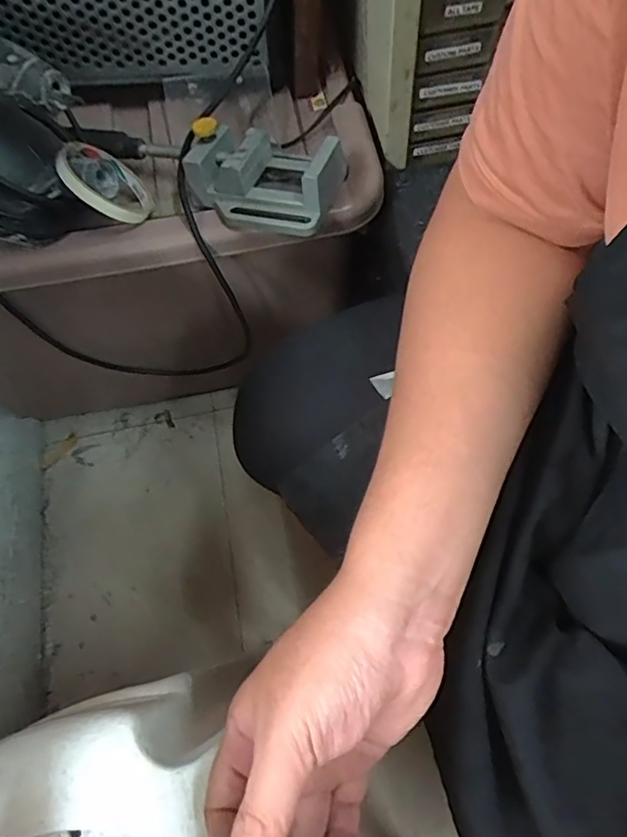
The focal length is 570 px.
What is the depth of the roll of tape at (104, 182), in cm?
53.4
